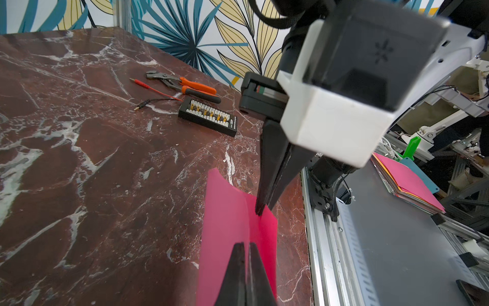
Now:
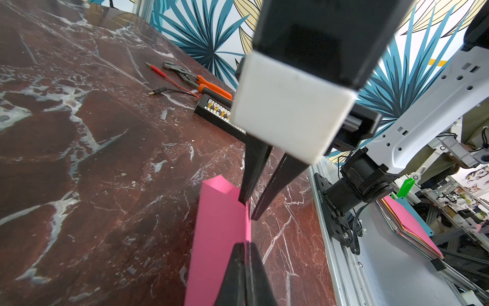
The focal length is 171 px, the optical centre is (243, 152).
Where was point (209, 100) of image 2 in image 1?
[191, 101]
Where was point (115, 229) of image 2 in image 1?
[115, 228]
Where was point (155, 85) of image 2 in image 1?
[140, 98]
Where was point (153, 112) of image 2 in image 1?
[139, 126]
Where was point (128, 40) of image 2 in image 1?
[112, 59]
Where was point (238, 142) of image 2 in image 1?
[222, 136]
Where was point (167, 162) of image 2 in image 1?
[154, 168]
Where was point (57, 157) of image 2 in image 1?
[67, 182]
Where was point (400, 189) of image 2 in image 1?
[406, 149]
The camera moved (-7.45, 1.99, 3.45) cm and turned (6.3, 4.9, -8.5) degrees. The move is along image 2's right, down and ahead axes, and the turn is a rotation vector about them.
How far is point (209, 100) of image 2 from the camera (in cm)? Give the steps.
Same point in image 1: (191, 101)
Lens distortion: small
Corrected for the turn = (191, 101) rotated by (-6.3, -4.9, 8.5) degrees = (183, 112)
Parallax in x = 183 - 209 = -26 px
Pixels from centre = 183 - 243 = -60 px
Depth = (focal length * move right - pixels from centre * move ahead) / parallax = (171 * (-7.45) - (-60) * 3.45) / (-26) = (-1273.95 - (-207)) / (-26) = -1066.95 / (-26) = 41.0 cm
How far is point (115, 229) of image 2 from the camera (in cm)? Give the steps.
Same point in image 1: (115, 228)
Lens distortion: small
Corrected for the turn = (115, 228) rotated by (-6.3, -4.9, 8.5) degrees = (70, 235)
Parallax in x = 70 - 115 = -45 px
Pixels from centre = 70 - 243 = -173 px
Depth = (focal length * move right - pixels from centre * move ahead) / parallax = (171 * (-7.45) - (-173) * 3.45) / (-45) = (-1273.95 - (-596.85)) / (-45) = -677.1 / (-45) = 15.0 cm
